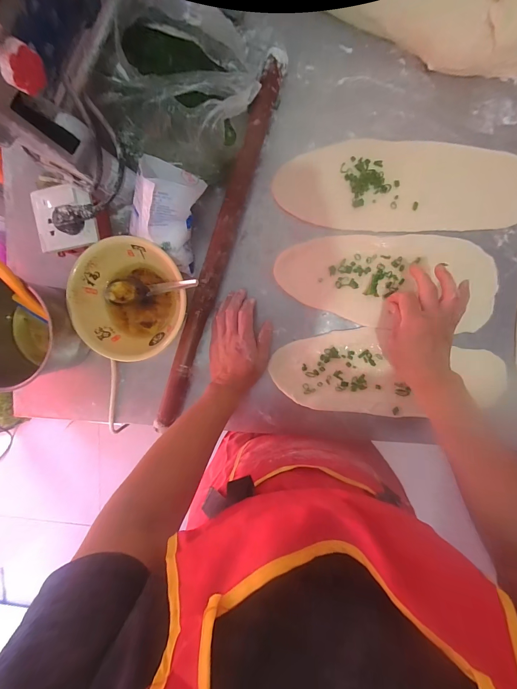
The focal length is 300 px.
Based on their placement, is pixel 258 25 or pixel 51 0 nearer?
pixel 51 0

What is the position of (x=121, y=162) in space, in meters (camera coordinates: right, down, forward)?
(-0.177, -0.235, 0.384)

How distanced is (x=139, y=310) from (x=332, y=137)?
1.267 ft

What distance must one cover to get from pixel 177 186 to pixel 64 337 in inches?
10.61

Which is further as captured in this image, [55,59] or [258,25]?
[258,25]

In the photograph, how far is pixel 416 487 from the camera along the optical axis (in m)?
0.61

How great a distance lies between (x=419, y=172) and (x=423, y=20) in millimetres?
183

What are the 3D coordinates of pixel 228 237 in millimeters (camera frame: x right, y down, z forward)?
(-45, -159, 440)

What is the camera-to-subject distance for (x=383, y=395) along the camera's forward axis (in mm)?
451

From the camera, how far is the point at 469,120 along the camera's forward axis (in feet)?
1.33

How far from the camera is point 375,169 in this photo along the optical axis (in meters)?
0.42

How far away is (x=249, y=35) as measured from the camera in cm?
42.7

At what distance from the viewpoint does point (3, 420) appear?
3.724 ft

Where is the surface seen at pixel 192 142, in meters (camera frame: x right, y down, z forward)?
(-0.082, -0.251, 0.370)

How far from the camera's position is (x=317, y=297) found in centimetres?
44.5

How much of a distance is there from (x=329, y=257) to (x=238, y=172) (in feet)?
0.58

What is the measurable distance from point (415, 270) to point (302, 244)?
156 mm

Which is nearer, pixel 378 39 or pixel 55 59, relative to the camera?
pixel 55 59

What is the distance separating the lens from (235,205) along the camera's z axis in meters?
0.43

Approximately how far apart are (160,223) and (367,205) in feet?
0.95

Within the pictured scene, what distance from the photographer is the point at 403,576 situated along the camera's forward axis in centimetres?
18.6
